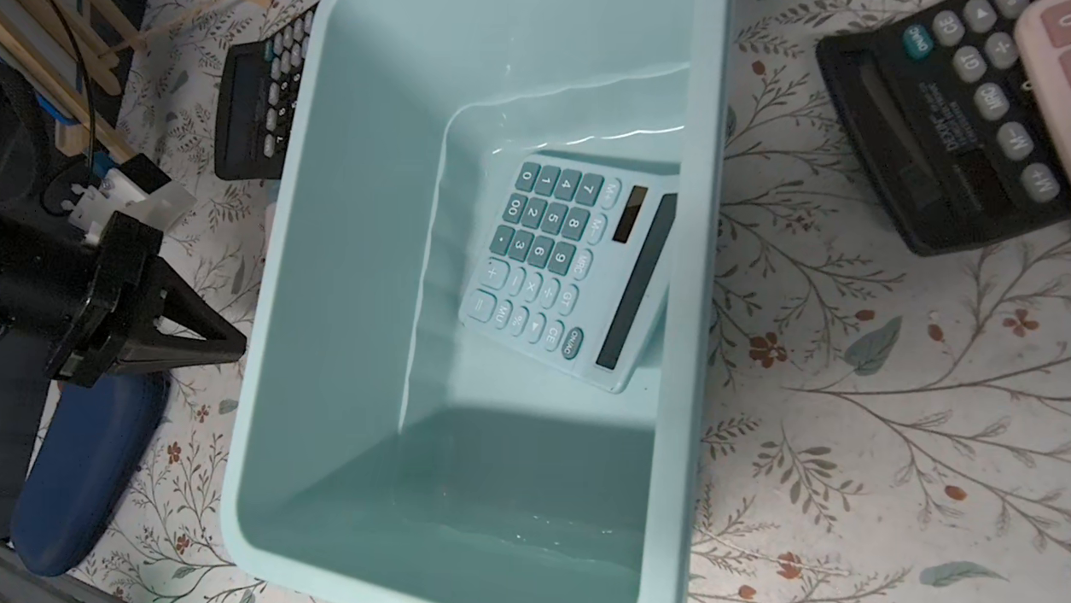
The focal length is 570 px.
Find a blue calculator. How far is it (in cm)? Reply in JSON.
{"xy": [569, 277], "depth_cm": 34.9}
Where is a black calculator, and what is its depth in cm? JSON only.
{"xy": [928, 81], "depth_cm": 28.3}
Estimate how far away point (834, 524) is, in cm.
29.0
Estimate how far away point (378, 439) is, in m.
0.35
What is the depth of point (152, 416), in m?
0.52
